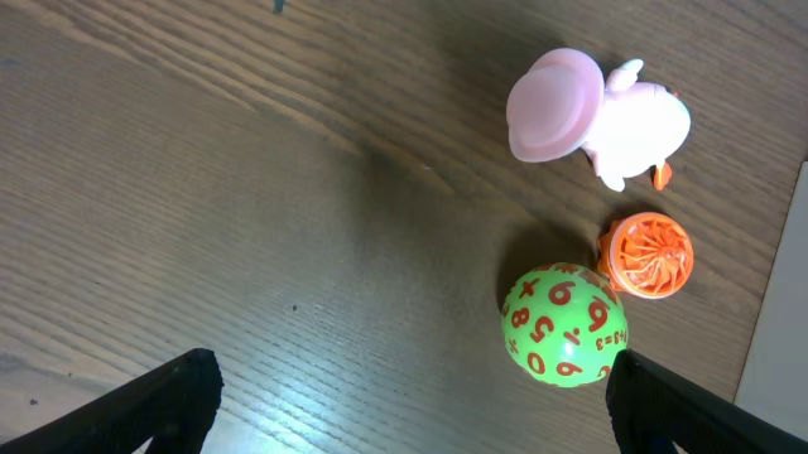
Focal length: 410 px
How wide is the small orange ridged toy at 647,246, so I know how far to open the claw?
2.1 inches
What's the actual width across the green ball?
2.4 inches
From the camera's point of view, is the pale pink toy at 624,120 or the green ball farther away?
The pale pink toy
